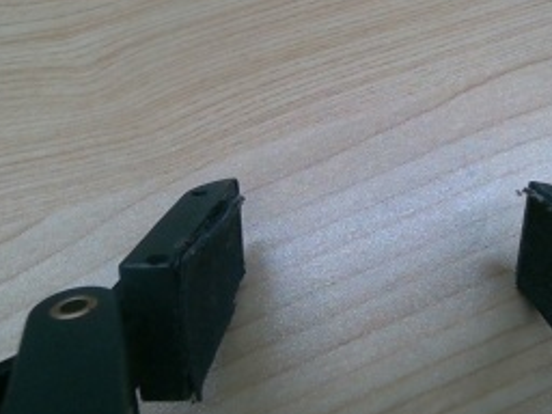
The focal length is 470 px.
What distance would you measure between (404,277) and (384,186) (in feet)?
0.079

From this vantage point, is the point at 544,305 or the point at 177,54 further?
the point at 177,54

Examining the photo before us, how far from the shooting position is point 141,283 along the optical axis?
0.067 metres

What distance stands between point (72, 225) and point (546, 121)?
0.411 ft

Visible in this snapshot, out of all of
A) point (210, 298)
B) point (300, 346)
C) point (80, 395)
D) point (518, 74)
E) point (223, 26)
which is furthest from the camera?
point (223, 26)

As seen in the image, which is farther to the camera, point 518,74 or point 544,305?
point 518,74

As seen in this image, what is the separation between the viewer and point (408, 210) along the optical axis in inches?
4.38

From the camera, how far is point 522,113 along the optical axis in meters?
0.121

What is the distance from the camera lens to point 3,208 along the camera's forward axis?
0.409 ft

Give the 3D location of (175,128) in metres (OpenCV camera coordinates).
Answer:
(-0.027, -0.021, 0.131)

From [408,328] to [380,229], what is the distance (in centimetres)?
2.4

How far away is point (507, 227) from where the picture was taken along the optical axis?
0.106 metres

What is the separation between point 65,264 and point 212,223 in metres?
0.053

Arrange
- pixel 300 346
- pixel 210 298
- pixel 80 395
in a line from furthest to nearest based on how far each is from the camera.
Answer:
pixel 300 346, pixel 210 298, pixel 80 395

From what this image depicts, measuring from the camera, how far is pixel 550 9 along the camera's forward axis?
0.138m

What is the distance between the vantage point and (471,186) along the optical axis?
4.43 inches

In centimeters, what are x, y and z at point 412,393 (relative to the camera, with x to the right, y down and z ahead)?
(2.8, 3.8, 9.3)

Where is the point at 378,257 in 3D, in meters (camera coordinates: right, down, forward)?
(0.024, 0.012, 0.107)

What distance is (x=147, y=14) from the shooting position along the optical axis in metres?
0.153

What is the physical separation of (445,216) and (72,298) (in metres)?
0.081

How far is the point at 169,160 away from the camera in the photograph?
4.95 inches

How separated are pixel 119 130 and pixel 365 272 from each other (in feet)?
0.251

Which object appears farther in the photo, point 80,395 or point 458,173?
point 458,173
